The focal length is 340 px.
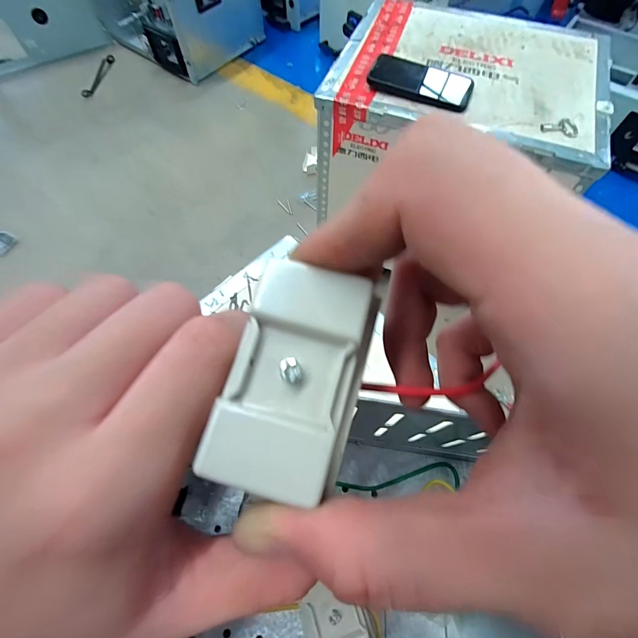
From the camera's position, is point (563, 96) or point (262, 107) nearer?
point (563, 96)

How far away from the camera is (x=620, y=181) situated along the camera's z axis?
113.3cm

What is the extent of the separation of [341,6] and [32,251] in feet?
4.721

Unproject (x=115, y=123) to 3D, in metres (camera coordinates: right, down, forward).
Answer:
(-0.769, -0.738, 1.282)

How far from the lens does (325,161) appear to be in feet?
2.133

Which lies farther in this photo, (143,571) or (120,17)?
(120,17)

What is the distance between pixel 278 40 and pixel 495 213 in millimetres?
1944

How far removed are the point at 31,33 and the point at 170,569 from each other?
6.906 feet

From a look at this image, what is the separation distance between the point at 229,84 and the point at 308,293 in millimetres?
1608

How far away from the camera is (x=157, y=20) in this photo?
138.2 centimetres

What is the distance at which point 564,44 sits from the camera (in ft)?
2.033

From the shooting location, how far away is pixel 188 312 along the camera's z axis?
108mm

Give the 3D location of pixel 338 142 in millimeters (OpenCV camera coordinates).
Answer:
(34, -315, 606)

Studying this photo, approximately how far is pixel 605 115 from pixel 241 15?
1479 mm

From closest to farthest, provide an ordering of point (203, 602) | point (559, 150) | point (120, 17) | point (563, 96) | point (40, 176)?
point (203, 602) → point (559, 150) → point (563, 96) → point (40, 176) → point (120, 17)

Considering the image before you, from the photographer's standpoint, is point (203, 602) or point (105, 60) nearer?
point (203, 602)

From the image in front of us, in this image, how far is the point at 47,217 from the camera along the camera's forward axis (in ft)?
4.008

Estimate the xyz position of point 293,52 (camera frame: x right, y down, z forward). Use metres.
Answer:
(-0.113, -1.181, 1.500)

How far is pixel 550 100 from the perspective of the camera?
544mm

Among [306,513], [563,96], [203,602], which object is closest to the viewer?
[306,513]

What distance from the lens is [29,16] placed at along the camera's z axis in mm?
1345

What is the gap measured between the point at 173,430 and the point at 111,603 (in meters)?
0.045

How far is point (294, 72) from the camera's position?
140.1 centimetres
